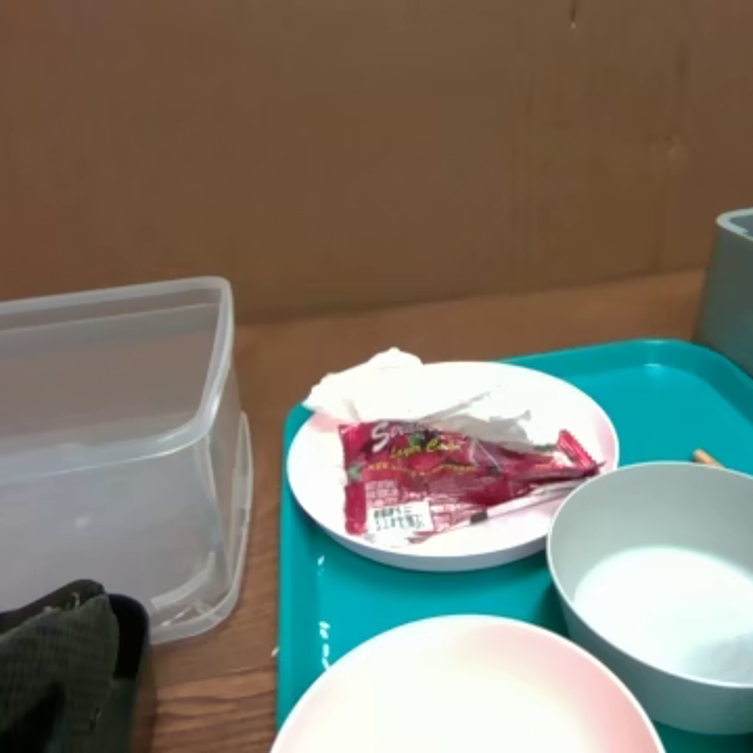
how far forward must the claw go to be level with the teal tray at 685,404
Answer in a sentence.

The fingertips would come level with the teal tray at 685,404 after a forward move of 0.324 m.

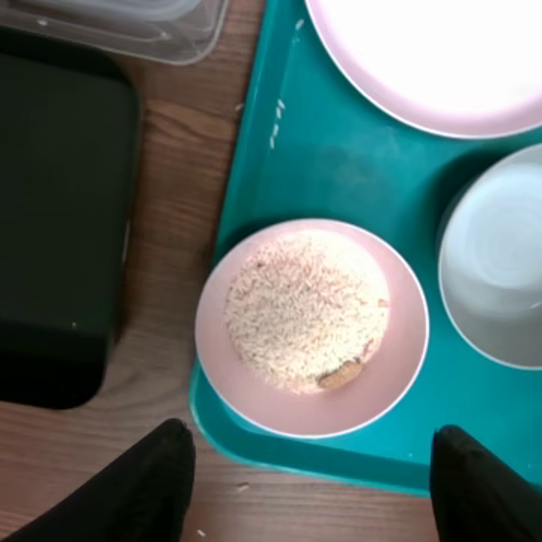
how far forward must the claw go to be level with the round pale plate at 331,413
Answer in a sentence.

The fingertips would come level with the round pale plate at 331,413 after a forward move of 0.144 m.

